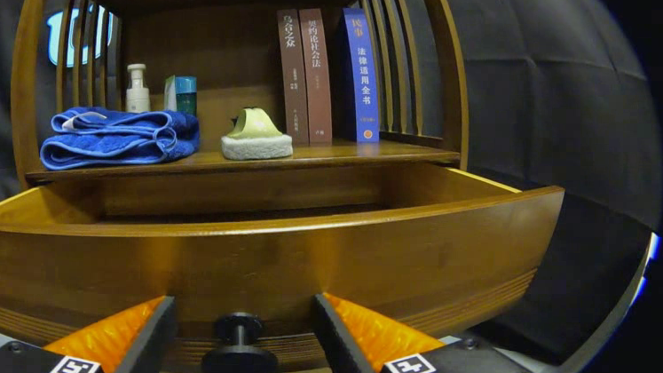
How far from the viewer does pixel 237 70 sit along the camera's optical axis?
55.7cm

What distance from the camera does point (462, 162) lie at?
13.21 inches

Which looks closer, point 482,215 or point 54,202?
point 482,215

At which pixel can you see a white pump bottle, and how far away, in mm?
(137,90), 403 mm

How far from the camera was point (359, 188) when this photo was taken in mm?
451

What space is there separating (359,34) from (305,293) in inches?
18.20

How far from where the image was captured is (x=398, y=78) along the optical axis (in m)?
0.45

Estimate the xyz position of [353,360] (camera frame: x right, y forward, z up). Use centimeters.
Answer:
(1.3, 8.6, -6.9)

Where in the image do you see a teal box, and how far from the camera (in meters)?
[184, 94], 0.432 meters

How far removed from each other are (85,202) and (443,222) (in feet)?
1.39

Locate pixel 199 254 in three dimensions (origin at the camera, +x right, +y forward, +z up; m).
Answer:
(-0.060, 0.122, -0.037)

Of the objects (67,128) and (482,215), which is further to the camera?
(67,128)

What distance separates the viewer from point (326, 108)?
18.35 inches

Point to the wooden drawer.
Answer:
[240, 257]

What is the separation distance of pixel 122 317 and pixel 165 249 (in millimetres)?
44

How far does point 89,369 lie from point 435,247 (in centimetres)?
17.6

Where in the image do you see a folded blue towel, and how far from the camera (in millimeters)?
(118, 138), 243 millimeters

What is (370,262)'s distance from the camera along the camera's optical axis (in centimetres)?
15.1

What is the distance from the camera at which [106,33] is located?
1.189 feet

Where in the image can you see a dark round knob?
(238, 347)

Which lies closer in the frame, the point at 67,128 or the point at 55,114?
the point at 67,128

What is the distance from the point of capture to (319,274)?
144 mm
